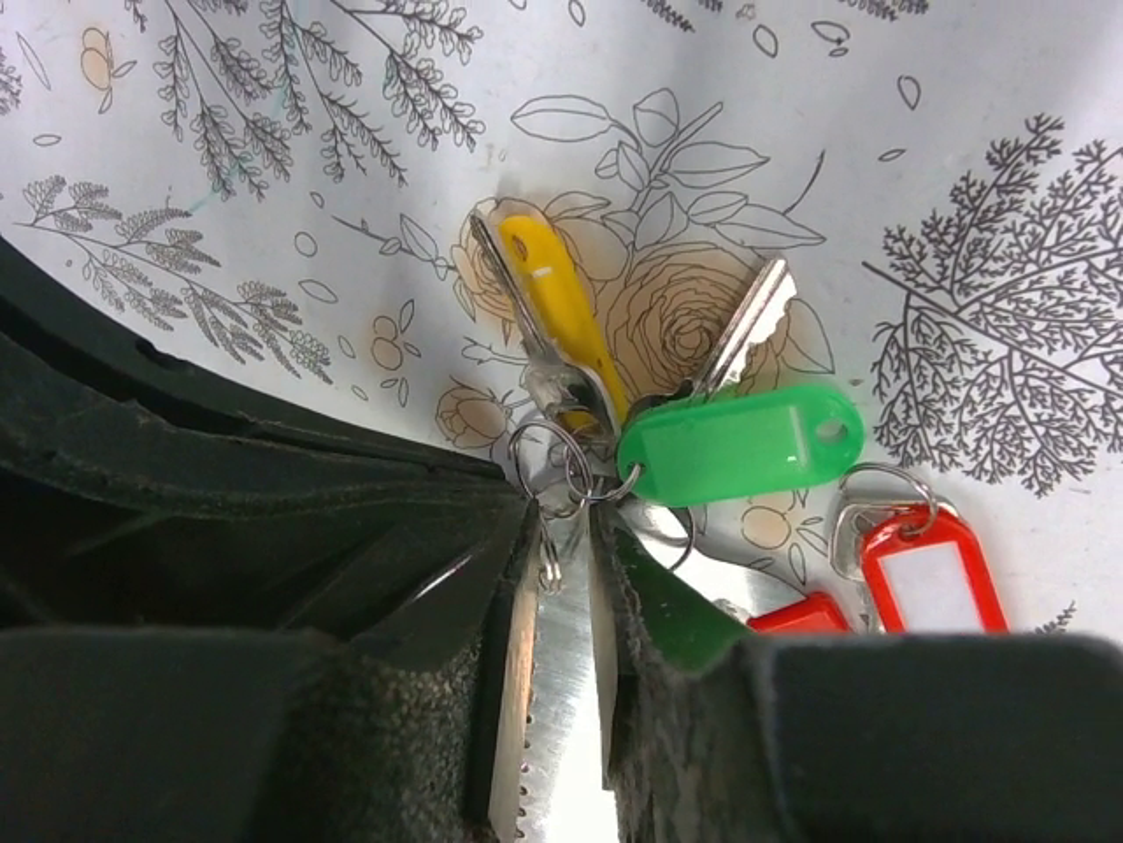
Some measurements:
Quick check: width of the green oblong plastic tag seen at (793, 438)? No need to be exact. 20 millimeters.
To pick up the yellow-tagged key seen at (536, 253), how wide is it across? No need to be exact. 10 millimeters.
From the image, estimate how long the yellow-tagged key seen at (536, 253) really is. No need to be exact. 46 millimeters.
